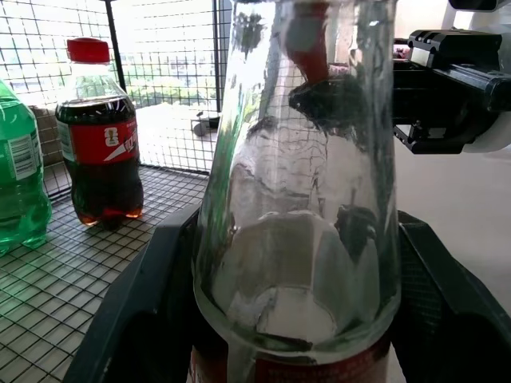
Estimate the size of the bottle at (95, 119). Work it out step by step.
Actual size ≈ 15.6 cm
Opposite edges: (88, 38), (106, 225)
Size in the image = √((106 − 88)² + (225 − 38)²) = 188 px
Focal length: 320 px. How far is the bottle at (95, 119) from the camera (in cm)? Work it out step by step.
Depth = focal length × actual size / size in the image = 320 × 15.6 / 188 = 26.6 cm
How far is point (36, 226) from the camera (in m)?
0.26
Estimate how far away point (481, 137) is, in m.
0.15
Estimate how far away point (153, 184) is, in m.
0.38
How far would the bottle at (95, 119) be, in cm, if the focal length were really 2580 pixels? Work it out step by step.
Depth = focal length × actual size / size in the image = 2580 × 15.6 / 188 = 214.1 cm
